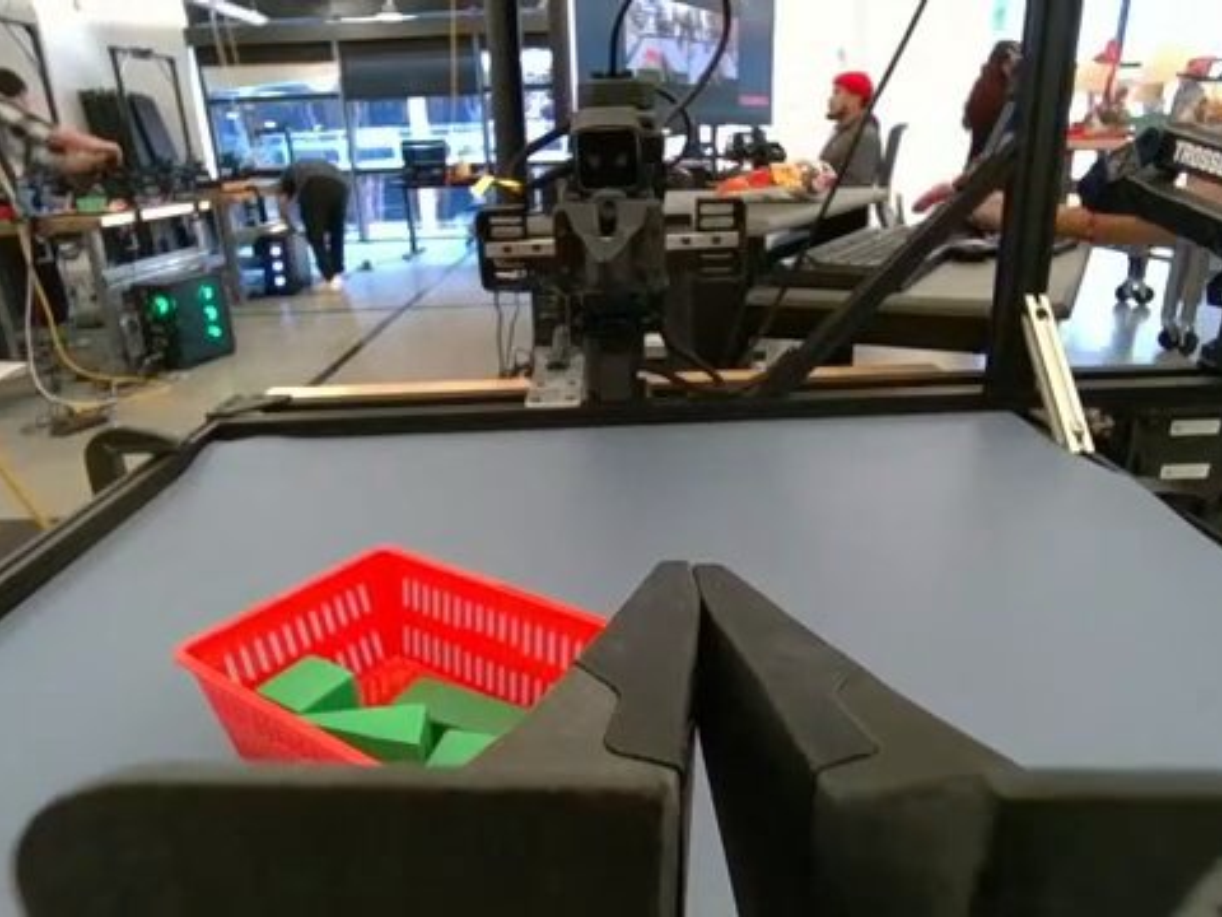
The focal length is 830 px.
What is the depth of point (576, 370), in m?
0.800
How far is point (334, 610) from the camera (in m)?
0.383
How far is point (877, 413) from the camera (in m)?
0.741
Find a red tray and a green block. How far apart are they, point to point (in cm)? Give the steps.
Red tray: at (398, 615), depth ≈ 40.3 cm
Green block: at (314, 686), depth ≈ 34.2 cm
Gap across the image ≈ 2.7 cm
Depth gap = 40.3 − 34.2 = 6.1 cm
Total distance = √(gap across the image² + depth gap²) = √(2.7² + 6.1²) = 6.7 cm
